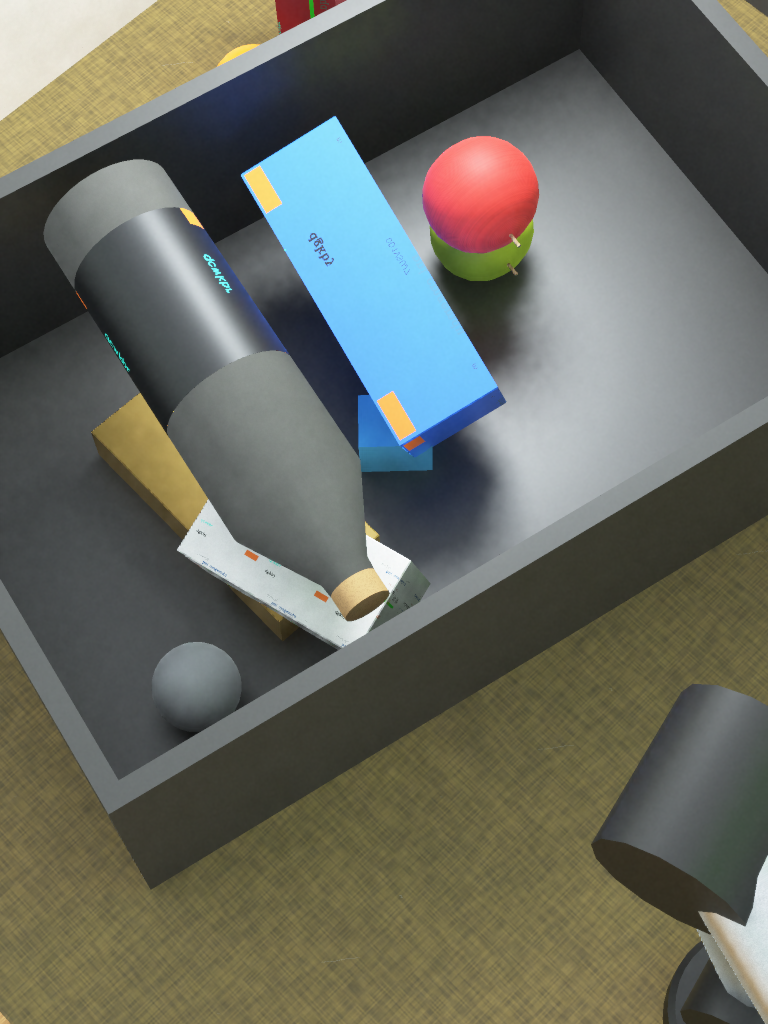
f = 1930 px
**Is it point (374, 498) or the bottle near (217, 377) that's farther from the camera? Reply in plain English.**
Point (374, 498), it's more distant.

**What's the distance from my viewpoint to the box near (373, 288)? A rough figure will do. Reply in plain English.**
Its depth is about 4 feet.

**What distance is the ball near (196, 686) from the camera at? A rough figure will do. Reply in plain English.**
It's 4 feet away.

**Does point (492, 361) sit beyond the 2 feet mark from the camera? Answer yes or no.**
yes

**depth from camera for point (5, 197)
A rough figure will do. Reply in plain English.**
Point (5, 197) sits about 4 feet away.

